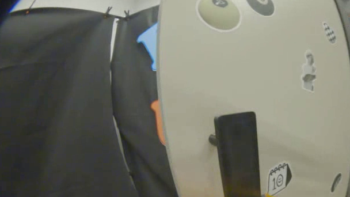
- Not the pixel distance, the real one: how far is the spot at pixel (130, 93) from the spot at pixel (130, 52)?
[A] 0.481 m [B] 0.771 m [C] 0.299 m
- C
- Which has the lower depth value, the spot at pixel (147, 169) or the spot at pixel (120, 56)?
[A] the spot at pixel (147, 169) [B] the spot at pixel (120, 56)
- A
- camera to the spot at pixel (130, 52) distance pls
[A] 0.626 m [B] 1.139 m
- B
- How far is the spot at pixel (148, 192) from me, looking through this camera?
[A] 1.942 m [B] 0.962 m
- B
